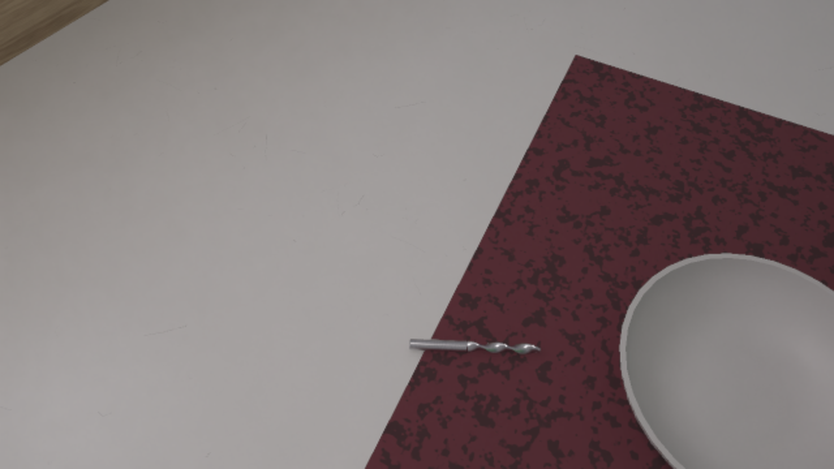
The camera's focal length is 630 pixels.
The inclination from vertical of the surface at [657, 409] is 58 deg.
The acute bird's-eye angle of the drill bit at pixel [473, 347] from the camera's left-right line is 3 deg.
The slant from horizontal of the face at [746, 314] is 32 deg.
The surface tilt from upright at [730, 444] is 90 deg.
